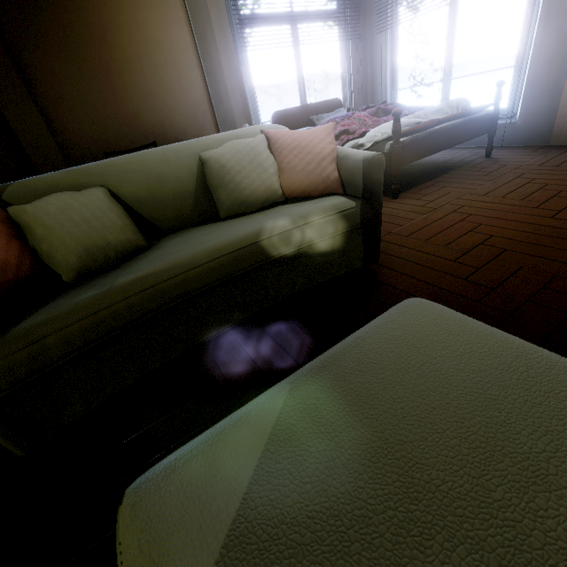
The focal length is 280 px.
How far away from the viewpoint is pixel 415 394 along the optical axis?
0.59 m

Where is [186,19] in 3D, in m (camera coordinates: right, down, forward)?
(-1.14, -3.10, 3.32)

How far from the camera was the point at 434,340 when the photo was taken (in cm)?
70

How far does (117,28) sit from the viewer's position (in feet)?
9.98

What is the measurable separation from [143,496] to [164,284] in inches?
29.3

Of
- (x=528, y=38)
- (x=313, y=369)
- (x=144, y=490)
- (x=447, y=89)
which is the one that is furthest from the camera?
(x=447, y=89)

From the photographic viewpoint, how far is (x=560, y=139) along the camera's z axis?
326cm

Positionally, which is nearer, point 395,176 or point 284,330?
point 284,330

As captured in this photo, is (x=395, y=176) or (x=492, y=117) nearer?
(x=395, y=176)

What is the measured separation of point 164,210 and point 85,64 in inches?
113

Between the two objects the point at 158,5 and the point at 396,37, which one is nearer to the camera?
the point at 158,5

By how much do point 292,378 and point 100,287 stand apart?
2.88 feet

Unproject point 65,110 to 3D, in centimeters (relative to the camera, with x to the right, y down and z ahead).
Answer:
(-235, -186, 304)

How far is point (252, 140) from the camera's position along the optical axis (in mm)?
1559

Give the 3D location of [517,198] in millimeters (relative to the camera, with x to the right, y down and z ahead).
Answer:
(1873, -683, 2266)

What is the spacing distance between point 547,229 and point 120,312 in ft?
7.91

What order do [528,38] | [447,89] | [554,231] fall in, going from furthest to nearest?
[447,89]
[528,38]
[554,231]

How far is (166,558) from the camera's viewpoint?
0.44 meters

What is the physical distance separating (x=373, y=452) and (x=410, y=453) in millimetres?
63

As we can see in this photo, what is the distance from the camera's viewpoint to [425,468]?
0.48 meters

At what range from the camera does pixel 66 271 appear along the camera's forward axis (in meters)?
1.14

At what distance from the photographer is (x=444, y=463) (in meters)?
0.48

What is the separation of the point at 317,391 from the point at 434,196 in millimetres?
2628
